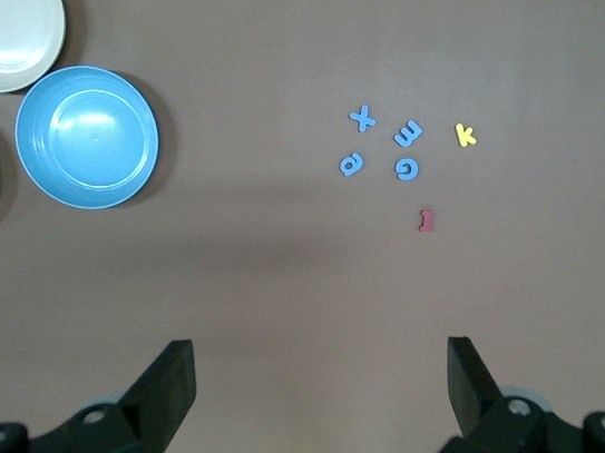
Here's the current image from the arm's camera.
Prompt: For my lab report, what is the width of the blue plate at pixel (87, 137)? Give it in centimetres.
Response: 19.7 cm

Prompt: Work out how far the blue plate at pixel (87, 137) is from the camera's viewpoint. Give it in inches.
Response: 24.2 in

